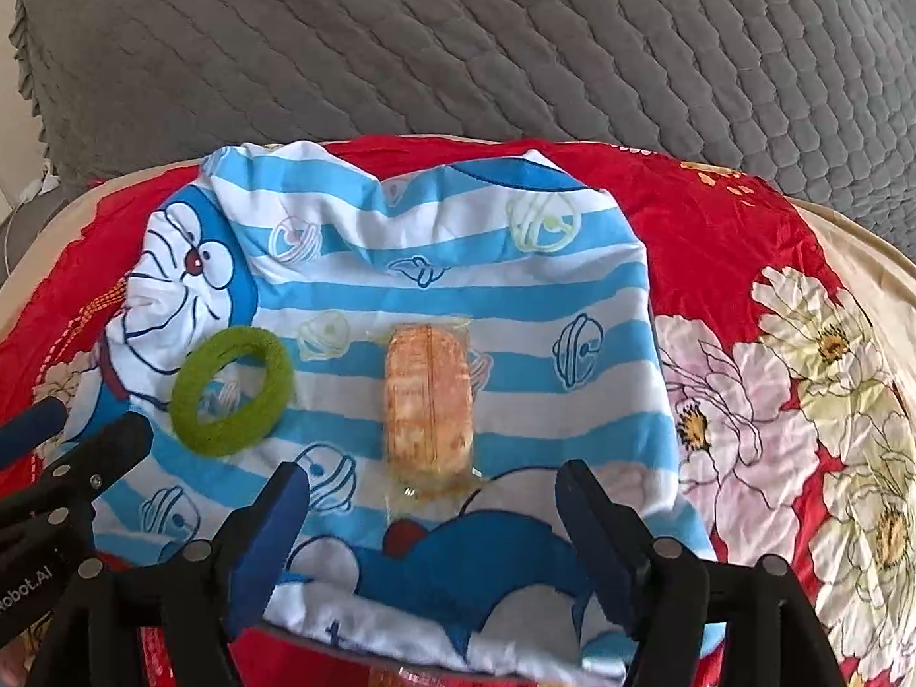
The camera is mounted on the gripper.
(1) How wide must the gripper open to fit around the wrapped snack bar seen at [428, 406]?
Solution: 3.8 cm
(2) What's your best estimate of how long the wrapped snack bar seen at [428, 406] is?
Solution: 8.5 cm
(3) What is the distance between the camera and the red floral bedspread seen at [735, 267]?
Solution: 23.2 cm
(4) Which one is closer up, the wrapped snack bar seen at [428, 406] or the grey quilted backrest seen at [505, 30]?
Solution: The wrapped snack bar
